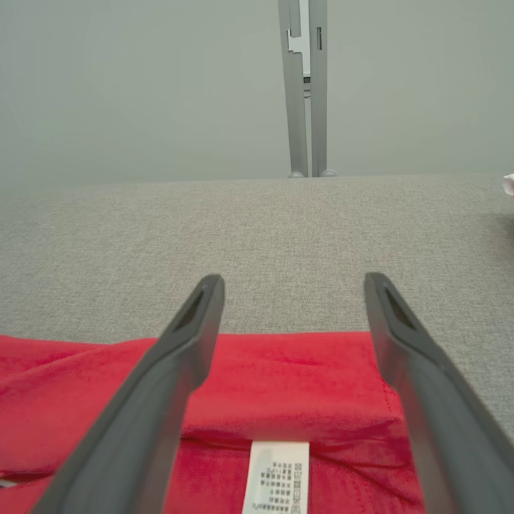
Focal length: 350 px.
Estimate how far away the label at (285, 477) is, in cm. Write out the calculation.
True span: about 2.6 cm
Edge pixels: (247, 477), (308, 478)
Apparent span = sqrt((308 - 247)^2 + (478 - 477)^2) = 61 px
Distance = focal length * true span / apparent span = 350 * 2.6 / 61 = 14.9 cm
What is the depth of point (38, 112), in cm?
73.3
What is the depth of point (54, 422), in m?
0.17
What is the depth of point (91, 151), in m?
0.78
